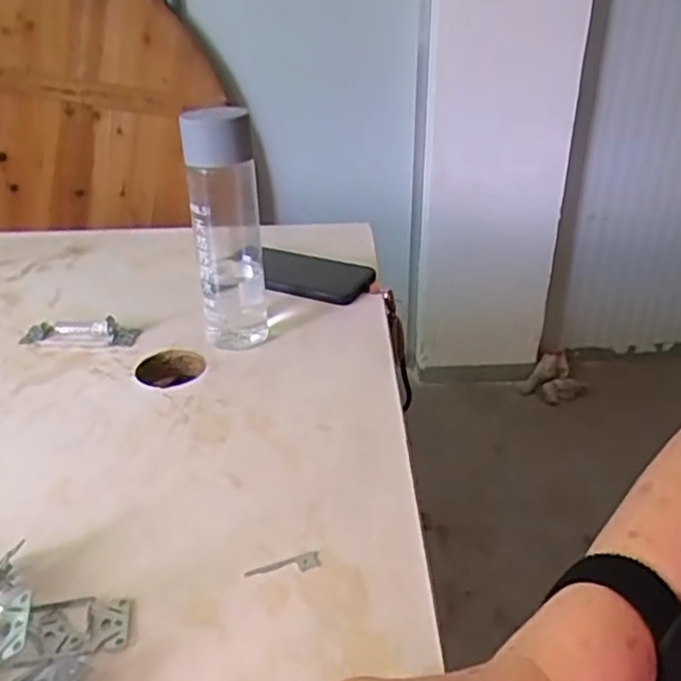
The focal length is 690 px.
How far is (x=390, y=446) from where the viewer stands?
18.78 inches

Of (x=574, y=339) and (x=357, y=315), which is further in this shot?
(x=574, y=339)

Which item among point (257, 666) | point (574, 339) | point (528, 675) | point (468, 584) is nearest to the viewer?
point (528, 675)

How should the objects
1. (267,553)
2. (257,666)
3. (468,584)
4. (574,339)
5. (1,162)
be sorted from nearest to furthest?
1. (257,666)
2. (267,553)
3. (468,584)
4. (1,162)
5. (574,339)

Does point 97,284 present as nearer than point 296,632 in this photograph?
No

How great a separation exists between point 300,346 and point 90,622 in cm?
30.0

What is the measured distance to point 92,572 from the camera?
0.397 meters

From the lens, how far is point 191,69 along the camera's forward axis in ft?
4.582

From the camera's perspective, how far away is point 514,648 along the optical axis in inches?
10.94

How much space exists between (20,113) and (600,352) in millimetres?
1442

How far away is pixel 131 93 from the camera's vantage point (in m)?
1.419

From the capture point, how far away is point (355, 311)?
64.9 centimetres

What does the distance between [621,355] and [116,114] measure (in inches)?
52.36

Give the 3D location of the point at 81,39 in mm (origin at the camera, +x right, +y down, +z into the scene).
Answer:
(-509, -590, 1358)

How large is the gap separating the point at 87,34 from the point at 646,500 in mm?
1393

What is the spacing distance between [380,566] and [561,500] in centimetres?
112.8

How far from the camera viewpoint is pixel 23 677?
0.341 meters

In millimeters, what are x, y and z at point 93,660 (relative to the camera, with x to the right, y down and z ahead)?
(-124, 161, 348)

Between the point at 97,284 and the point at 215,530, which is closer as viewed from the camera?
the point at 215,530

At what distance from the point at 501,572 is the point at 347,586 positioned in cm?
95.5

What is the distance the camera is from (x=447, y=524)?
4.441ft

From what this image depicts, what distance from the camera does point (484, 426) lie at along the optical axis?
1.593 metres

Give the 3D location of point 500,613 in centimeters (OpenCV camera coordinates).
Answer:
(27.2, 46.1, 117.1)
